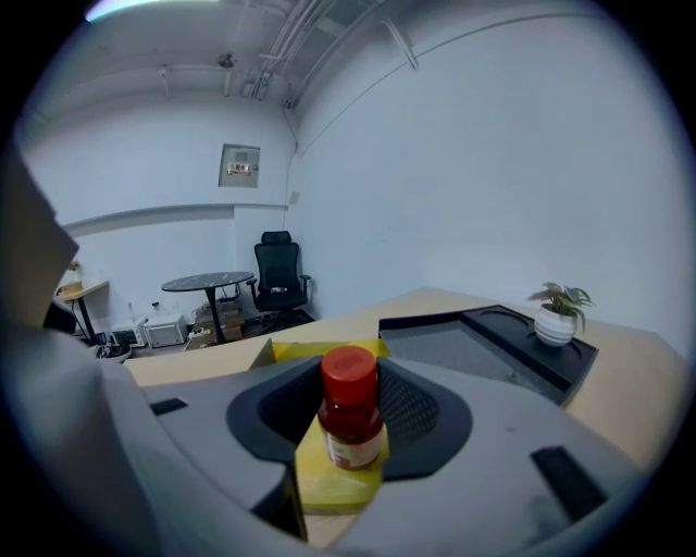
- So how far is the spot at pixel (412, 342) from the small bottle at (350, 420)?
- Approximately 151mm.
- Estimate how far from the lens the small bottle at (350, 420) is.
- About 87mm.
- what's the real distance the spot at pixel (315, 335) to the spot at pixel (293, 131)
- 2698mm
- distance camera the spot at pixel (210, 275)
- The depth is 1317mm.
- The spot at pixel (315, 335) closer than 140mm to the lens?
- No.
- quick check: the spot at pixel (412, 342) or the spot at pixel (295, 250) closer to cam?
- The spot at pixel (412, 342) is the nearer one.
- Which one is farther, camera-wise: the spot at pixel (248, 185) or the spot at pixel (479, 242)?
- The spot at pixel (248, 185).
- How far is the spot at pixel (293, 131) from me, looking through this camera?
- 1799mm.
